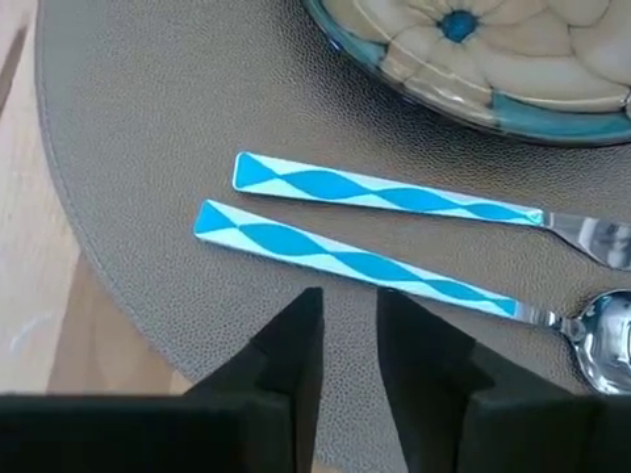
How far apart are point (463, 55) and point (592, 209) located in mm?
81

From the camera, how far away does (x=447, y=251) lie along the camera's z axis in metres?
0.168

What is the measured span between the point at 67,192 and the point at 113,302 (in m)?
0.048

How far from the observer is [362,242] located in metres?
0.167

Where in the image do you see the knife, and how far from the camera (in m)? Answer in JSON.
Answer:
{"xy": [393, 197], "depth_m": 0.167}

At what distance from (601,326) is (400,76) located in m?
0.119

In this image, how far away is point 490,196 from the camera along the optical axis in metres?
0.173

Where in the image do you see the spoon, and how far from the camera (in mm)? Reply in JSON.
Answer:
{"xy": [352, 258], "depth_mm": 163}

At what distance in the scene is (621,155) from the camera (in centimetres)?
17.8

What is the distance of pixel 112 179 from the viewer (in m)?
0.167

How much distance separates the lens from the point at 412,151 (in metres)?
0.175

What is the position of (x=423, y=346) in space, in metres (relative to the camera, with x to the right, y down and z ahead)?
(0.019, 0.019, 0.074)

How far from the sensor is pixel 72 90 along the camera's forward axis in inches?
6.82

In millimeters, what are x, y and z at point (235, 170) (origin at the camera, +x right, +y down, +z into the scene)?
(-31, -26, 167)

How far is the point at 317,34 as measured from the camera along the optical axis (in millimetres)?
183
